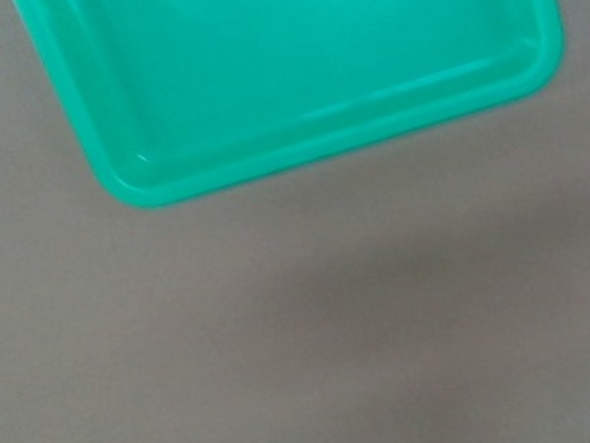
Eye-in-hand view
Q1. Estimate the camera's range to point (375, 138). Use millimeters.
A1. 509

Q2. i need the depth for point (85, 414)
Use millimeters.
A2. 647

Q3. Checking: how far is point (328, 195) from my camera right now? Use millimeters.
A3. 557

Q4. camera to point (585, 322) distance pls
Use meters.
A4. 0.563

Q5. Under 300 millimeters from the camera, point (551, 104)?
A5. Nope

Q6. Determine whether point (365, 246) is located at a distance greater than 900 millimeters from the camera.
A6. Nope

